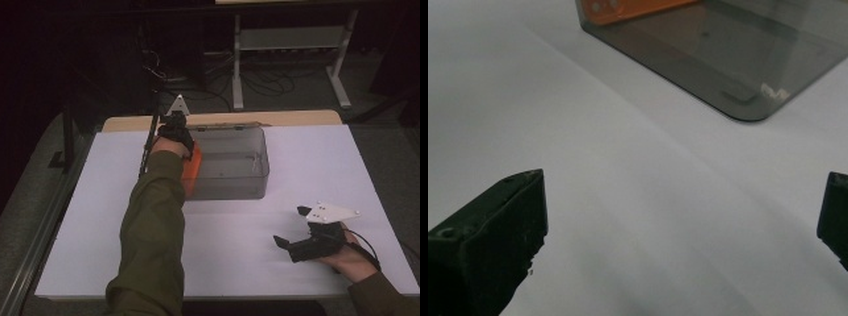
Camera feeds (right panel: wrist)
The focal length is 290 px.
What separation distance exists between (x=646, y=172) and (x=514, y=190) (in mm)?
103

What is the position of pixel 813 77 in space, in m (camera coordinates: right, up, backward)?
(0.143, 0.066, -0.224)

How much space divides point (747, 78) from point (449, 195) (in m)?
0.22

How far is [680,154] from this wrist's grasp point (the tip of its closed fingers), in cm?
6.7

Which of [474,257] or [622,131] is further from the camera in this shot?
[622,131]

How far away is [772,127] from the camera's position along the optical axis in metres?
0.19

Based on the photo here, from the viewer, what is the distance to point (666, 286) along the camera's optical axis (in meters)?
0.12

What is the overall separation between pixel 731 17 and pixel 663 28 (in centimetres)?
7.9

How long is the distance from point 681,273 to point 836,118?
0.513 ft

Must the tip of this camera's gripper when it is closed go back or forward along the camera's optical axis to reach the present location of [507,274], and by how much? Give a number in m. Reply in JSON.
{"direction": "back", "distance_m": 0.045}

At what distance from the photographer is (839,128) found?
0.18 meters

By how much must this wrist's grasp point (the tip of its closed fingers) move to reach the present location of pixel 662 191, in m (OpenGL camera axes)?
(-0.001, -0.012, -0.048)

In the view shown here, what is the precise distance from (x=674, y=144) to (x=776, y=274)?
93 mm

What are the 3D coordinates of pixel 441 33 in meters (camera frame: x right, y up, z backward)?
(-0.207, 0.131, -0.311)

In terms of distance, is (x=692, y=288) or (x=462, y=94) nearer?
(x=692, y=288)

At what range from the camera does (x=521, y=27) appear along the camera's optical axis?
1.023 ft

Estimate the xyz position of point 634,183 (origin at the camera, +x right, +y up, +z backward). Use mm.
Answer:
(-2, -15, -164)

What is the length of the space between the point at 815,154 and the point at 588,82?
6.85 inches

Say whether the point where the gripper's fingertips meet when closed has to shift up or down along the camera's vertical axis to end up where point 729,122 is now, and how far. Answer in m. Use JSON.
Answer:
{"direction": "up", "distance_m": 0.030}

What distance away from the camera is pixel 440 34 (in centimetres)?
30.8

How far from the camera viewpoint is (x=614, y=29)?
291mm

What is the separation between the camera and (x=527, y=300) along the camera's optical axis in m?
0.12

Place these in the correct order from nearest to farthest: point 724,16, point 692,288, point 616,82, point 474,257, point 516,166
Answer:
point 474,257
point 692,288
point 516,166
point 616,82
point 724,16

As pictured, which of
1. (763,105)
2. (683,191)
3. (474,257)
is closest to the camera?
(474,257)

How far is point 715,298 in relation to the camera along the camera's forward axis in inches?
4.75

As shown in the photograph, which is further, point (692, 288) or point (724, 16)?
point (724, 16)

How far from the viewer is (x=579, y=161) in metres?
0.18
